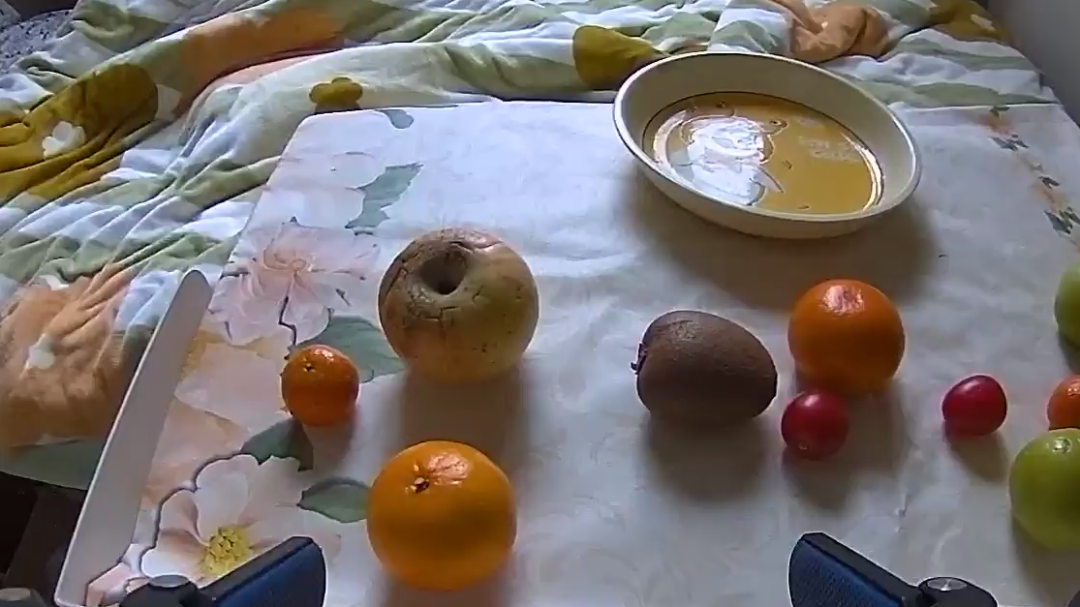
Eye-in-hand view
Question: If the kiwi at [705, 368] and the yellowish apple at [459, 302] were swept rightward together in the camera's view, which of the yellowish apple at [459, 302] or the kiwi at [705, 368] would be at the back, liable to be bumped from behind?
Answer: The yellowish apple

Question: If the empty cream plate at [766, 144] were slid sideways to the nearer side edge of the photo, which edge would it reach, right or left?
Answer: Right

